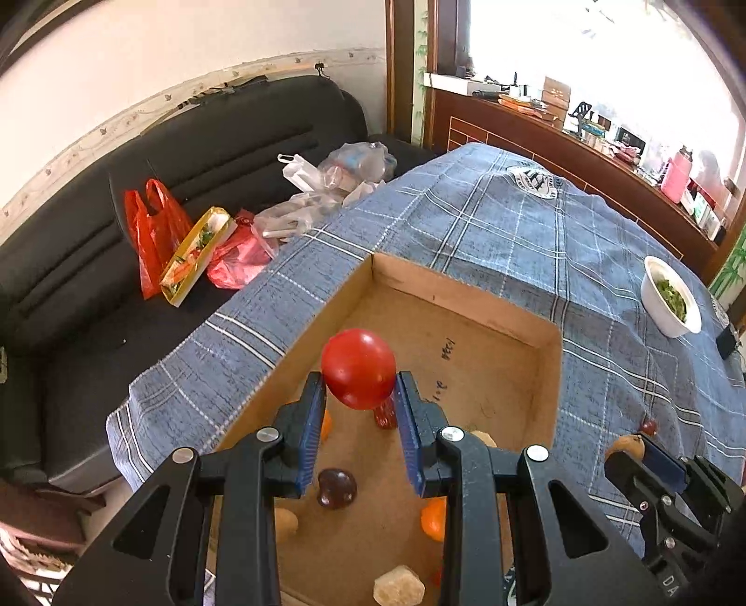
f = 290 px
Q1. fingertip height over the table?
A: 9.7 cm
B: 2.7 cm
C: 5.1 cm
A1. A

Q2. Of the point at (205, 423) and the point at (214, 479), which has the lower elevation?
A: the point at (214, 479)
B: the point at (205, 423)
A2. B

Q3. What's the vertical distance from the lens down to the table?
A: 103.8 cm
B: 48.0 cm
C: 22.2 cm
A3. C

